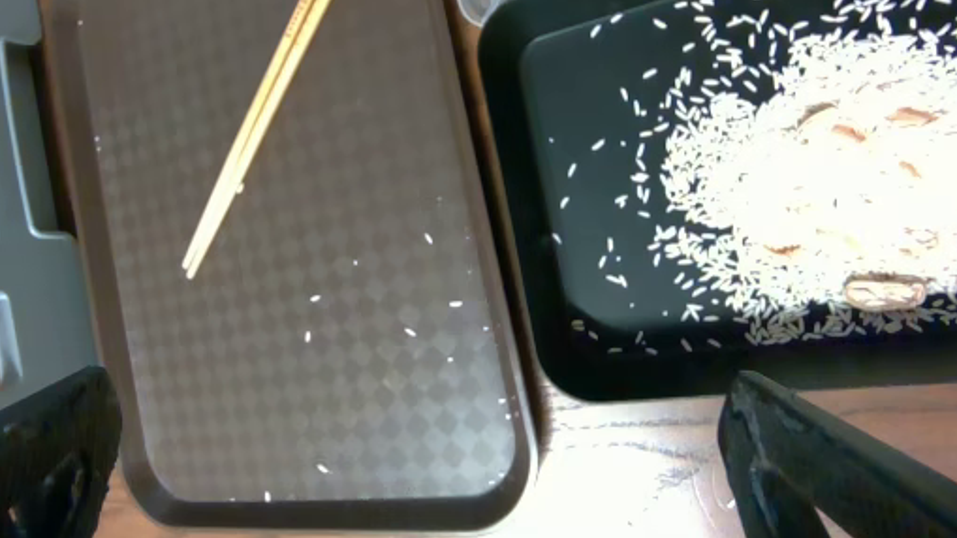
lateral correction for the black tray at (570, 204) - Right
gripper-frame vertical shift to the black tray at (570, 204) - 6.0 cm down
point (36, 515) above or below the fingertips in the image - Below
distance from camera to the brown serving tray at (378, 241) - 35.3 cm
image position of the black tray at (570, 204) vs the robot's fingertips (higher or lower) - Higher
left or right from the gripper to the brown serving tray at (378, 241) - Left
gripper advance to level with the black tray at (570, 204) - 21.1 cm
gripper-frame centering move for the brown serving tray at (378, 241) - 2.0 cm left, then 9.7 cm down
